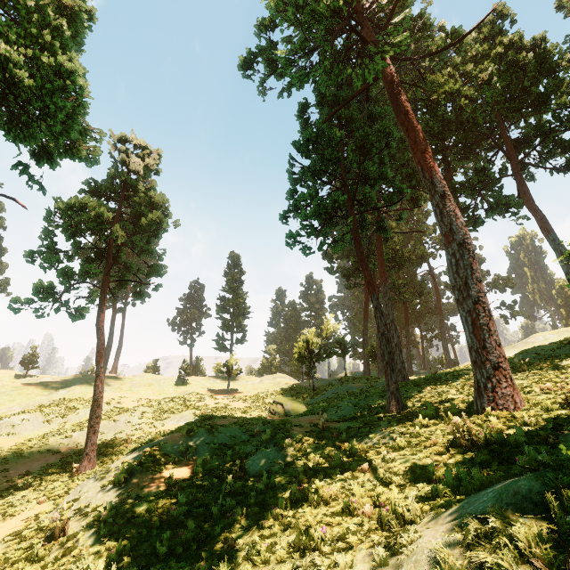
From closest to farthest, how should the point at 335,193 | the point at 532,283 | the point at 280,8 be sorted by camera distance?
the point at 335,193 → the point at 280,8 → the point at 532,283

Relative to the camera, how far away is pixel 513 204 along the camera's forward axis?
24359 mm

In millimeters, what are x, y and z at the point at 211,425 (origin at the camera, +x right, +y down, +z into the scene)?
(-3990, 7617, 15477)

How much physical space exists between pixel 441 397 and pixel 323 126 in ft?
50.9

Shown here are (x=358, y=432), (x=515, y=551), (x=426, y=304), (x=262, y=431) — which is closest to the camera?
(x=515, y=551)

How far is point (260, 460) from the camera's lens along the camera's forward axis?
11.0 meters

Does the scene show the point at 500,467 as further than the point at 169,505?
No

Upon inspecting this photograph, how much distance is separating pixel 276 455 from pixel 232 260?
161ft

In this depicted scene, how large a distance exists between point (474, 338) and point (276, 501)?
8.96 m

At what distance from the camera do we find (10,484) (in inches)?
607

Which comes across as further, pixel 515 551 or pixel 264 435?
pixel 264 435

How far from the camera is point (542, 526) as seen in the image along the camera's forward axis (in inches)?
121

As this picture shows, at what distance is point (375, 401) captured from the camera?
15.9 metres

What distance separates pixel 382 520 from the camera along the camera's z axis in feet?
15.9

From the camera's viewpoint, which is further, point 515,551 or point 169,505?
point 169,505

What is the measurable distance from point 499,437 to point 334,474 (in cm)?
455

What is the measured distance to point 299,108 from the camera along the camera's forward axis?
80.4ft

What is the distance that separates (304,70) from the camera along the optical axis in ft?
44.4

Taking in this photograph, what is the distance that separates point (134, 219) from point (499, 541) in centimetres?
2574

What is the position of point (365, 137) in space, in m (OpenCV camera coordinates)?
(5.38, -9.83, 19.02)

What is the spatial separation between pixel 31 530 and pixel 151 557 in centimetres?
601

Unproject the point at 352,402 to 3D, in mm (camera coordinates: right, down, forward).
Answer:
(3812, 6639, 16156)

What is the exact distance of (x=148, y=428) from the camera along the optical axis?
23922mm
